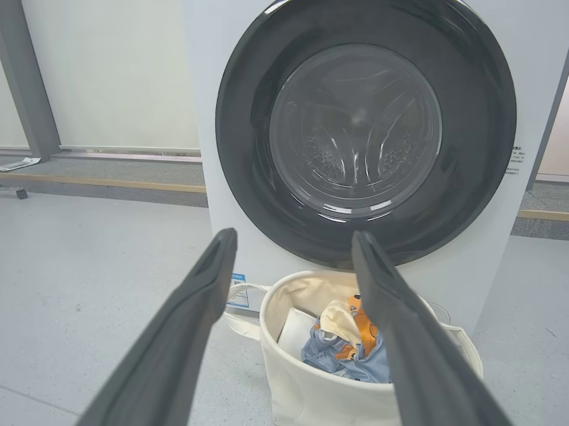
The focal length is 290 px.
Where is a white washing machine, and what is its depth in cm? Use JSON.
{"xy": [374, 99], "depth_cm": 49.8}
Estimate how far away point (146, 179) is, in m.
1.495
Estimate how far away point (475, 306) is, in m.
0.614
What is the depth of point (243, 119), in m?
0.528
